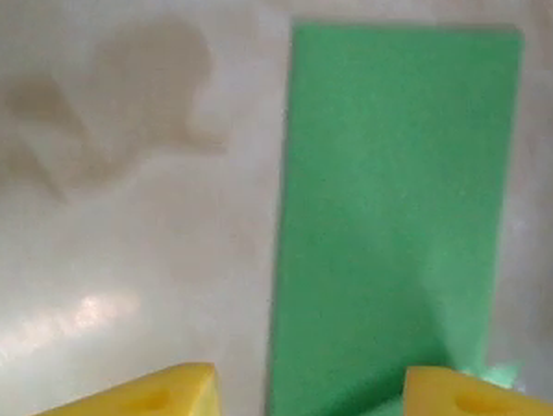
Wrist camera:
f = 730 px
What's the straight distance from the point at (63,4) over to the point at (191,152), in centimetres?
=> 3.8 cm
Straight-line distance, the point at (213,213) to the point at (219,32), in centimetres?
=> 3.6 cm
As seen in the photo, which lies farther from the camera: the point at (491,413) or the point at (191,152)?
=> the point at (191,152)
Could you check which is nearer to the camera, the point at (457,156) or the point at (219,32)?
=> the point at (219,32)
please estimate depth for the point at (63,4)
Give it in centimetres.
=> 11.3 cm
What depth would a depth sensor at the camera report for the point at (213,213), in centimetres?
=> 14.7 cm
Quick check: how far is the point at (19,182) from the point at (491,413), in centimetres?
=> 7.8 cm
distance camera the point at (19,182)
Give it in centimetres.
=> 11.7 cm
